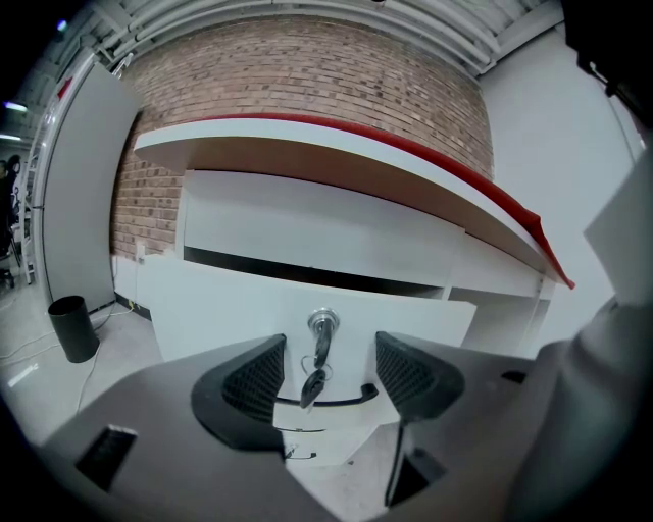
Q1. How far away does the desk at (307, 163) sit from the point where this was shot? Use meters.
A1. 0.094 meters.

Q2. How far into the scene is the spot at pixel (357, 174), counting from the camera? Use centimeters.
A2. The camera is 9.9 centimeters from the spot at pixel (357, 174).

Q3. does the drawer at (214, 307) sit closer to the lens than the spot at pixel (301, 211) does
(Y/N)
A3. Y

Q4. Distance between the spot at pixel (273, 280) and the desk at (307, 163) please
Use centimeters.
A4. ~8.0 centimeters

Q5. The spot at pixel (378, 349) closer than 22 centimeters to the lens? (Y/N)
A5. Y

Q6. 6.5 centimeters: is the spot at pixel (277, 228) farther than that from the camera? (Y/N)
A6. Y

